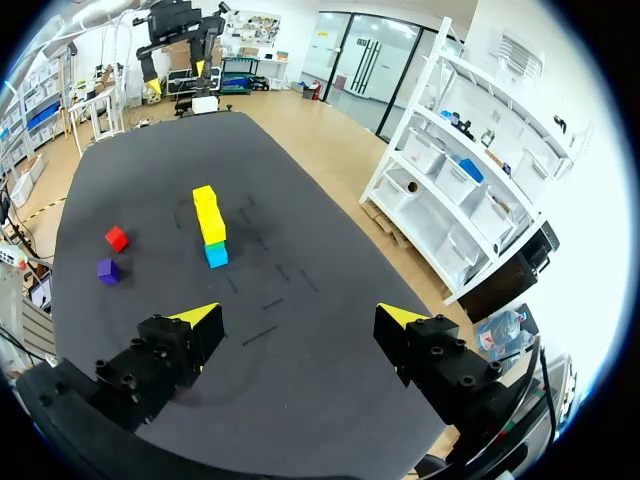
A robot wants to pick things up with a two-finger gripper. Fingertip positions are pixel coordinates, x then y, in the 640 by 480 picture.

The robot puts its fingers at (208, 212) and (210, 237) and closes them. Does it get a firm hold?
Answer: No

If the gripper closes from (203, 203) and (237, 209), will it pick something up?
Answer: No

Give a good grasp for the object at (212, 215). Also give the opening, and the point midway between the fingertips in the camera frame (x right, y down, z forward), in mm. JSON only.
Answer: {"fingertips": [[192, 225], [224, 218]], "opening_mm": 53, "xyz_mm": [-150, -17, 301]}

